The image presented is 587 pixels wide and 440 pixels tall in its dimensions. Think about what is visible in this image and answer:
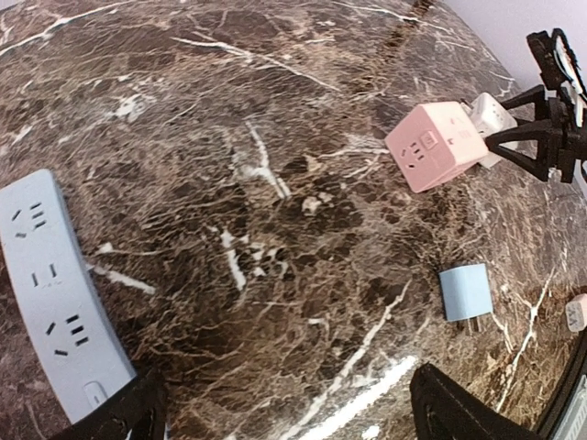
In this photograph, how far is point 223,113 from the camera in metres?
0.235

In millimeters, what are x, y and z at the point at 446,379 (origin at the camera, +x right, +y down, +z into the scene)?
(48, 48, 78)

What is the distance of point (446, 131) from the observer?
0.728 ft

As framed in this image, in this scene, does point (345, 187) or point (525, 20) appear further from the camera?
point (525, 20)

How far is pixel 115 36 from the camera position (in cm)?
23.3

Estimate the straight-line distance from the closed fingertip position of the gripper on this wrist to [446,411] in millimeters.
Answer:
49

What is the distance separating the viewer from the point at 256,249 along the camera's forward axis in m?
0.204

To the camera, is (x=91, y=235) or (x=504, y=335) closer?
(x=91, y=235)

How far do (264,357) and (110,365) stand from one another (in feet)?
0.300

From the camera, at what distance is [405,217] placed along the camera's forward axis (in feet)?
0.828

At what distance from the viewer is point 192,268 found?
18.7cm

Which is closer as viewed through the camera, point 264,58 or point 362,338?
point 362,338

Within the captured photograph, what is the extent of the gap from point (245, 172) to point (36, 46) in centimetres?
25.3

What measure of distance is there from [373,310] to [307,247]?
66 mm

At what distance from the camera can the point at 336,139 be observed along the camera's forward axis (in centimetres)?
25.9

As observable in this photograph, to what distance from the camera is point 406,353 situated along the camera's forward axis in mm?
209

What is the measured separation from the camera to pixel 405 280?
0.231m

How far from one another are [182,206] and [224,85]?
0.116 metres

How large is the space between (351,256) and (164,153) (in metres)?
0.153

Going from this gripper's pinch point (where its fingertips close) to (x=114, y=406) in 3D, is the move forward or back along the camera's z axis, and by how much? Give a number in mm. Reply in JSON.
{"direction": "back", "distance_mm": 28}

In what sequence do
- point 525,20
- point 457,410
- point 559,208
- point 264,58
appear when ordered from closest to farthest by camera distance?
point 457,410 → point 264,58 → point 559,208 → point 525,20

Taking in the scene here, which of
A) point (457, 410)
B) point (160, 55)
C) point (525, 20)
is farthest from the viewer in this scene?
point (525, 20)

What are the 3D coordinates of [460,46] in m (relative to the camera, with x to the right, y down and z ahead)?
(0.319, -0.319, 0.452)

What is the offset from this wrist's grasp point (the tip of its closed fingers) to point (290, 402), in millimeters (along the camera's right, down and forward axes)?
(0, 59, 82)

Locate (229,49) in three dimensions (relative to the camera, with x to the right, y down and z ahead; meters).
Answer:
(-0.053, -0.163, 0.264)

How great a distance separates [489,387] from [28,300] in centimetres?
35.5

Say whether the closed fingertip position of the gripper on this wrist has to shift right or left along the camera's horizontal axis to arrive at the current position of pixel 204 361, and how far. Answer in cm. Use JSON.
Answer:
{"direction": "left", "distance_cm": 5.0}
